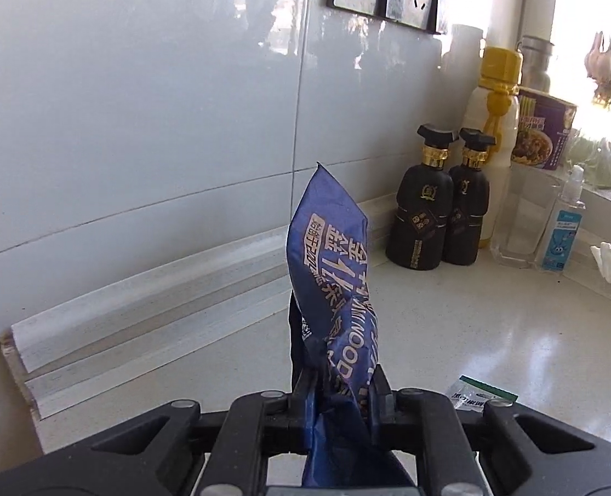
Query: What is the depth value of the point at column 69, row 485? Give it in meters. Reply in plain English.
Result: From the viewpoint of this photo, the point at column 69, row 485 is 0.051 m away.
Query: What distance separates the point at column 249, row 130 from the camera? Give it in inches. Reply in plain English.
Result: Relative to the camera, the point at column 249, row 130 sits at a depth of 10.6 in.
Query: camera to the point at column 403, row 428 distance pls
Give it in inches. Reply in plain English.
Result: The depth of the point at column 403, row 428 is 3.3 in.
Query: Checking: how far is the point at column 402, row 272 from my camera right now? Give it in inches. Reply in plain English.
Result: The point at column 402, row 272 is at a depth of 15.2 in.
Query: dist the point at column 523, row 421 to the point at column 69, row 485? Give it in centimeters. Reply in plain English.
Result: The vector from the point at column 523, row 421 to the point at column 69, row 485 has a length of 9.4 cm.
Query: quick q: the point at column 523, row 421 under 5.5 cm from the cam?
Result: no
